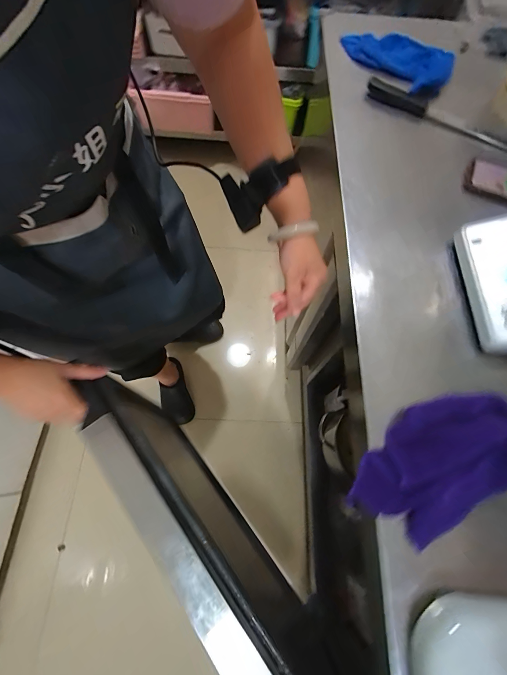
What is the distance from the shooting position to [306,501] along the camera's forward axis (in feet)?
3.29

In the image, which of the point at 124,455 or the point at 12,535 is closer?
the point at 124,455

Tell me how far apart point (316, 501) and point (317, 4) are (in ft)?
6.24

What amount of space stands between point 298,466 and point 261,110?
1066 mm

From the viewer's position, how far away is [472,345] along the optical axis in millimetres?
409

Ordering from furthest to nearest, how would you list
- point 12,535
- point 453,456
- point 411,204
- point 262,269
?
1. point 262,269
2. point 12,535
3. point 411,204
4. point 453,456

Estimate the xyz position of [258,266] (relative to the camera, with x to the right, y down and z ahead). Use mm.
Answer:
(20, -314, 1310)

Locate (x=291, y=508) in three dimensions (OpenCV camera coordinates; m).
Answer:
(0.133, 0.608, 1.044)

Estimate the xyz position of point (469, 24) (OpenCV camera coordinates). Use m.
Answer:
(0.543, -0.788, 0.739)

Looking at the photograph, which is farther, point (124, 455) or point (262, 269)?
point (262, 269)

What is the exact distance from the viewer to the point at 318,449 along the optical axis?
2.959ft

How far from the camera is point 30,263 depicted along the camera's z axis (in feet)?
1.06

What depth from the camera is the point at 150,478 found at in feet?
1.26

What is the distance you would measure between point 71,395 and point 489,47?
1.22 m

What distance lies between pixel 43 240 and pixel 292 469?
1040 millimetres

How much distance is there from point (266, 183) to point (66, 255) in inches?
9.85

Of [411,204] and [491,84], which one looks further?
[491,84]

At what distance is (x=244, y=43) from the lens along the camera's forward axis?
295 millimetres

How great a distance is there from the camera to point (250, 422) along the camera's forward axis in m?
1.15

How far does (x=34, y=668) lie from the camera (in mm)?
880

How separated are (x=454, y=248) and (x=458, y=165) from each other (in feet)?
0.70

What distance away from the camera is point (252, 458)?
3.620 feet

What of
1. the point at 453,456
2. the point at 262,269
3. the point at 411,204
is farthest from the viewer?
the point at 262,269
